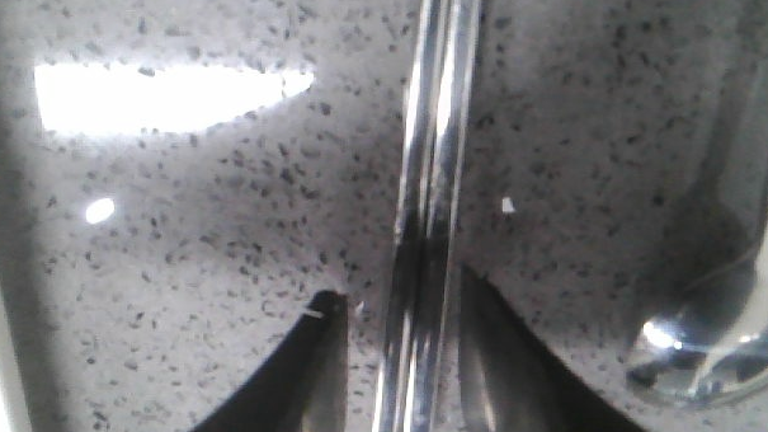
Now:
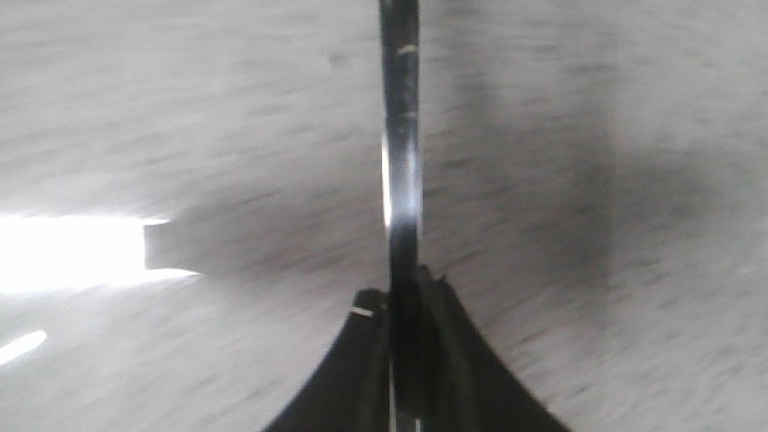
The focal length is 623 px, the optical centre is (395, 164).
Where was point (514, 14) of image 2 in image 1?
out of view
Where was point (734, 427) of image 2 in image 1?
out of view
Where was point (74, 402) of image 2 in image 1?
[189, 264]
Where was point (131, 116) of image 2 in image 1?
out of view
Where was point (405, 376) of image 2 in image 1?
on the gripper
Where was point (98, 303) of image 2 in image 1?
[213, 149]
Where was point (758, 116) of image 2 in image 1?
out of view
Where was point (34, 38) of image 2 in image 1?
out of view
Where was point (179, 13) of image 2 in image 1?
out of view
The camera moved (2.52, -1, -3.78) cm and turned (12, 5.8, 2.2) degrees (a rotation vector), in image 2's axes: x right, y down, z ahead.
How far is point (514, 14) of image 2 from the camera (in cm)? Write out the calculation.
Same point in image 1: out of view, so can't triangulate
Estimated depth ≈ 15.6 cm
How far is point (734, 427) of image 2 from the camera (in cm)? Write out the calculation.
Same point in image 1: out of view, so can't triangulate
Estimated depth ≈ 18.1 cm
